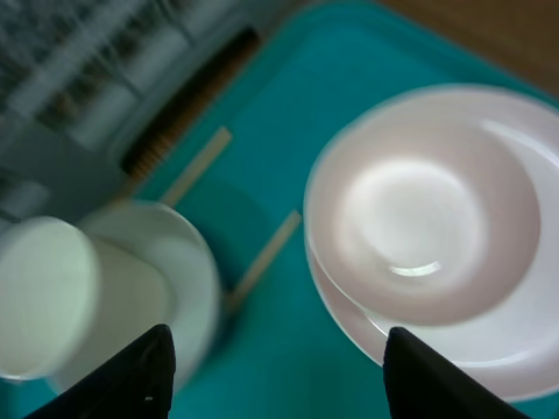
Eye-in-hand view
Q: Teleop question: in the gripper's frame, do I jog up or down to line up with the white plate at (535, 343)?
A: down
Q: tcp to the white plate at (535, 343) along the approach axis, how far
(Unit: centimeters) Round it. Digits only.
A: 9
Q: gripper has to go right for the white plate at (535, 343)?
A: yes
